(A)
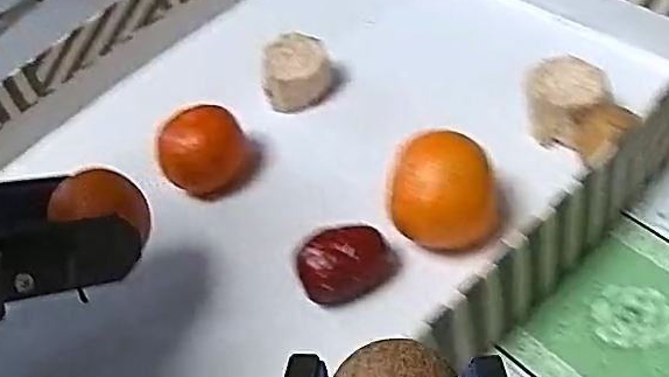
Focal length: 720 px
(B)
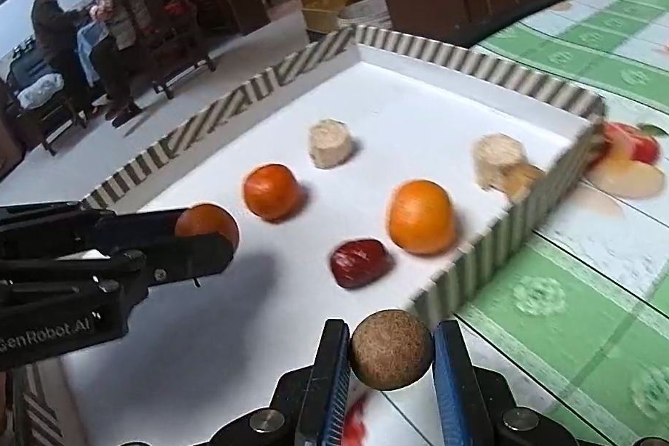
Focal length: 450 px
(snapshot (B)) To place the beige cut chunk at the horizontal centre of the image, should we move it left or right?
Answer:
Left
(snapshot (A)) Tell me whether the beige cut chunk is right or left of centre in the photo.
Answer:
Right
